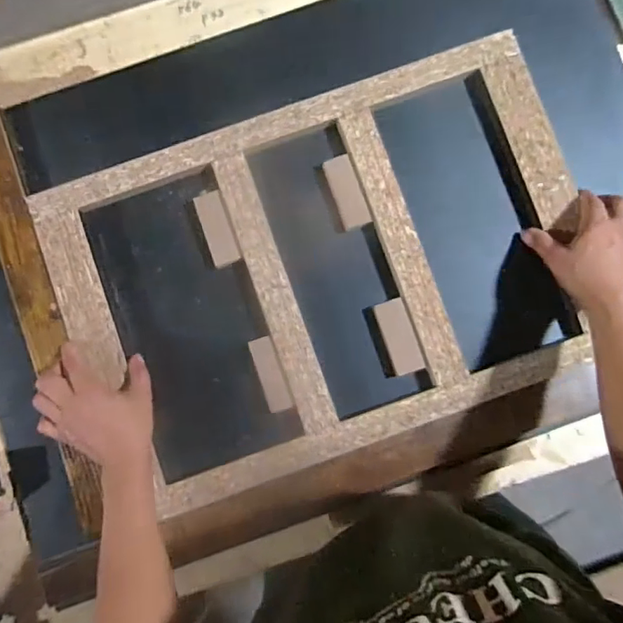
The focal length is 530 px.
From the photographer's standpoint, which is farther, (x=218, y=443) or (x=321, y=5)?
(x=321, y=5)

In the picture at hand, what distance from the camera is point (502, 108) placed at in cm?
58.2

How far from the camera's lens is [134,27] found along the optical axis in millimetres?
630

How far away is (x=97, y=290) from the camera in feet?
1.857

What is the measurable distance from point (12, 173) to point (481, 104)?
533 mm

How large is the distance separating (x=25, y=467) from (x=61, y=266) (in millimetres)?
221

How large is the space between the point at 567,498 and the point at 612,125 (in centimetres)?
109.9

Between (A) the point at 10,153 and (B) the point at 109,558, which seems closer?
(B) the point at 109,558

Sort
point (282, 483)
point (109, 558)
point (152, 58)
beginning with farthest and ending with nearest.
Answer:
point (152, 58) → point (282, 483) → point (109, 558)

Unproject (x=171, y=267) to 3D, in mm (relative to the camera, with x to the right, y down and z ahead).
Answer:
(-156, -49, 585)

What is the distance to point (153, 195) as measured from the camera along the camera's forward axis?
23.22 inches

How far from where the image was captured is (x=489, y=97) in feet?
1.916

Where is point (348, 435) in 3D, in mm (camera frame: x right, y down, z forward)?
(39, 131, 554)

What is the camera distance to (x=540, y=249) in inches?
21.48

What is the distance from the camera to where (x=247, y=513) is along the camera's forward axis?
21.72 inches

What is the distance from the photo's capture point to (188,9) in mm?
631

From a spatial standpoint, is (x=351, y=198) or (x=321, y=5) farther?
(x=321, y=5)

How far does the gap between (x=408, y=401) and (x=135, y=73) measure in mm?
491

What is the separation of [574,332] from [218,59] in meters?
0.518

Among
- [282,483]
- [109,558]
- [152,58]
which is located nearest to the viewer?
[109,558]

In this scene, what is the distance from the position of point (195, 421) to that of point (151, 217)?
231 millimetres

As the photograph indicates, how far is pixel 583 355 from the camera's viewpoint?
0.546m

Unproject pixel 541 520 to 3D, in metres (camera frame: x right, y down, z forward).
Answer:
(0.619, 0.562, 1.414)
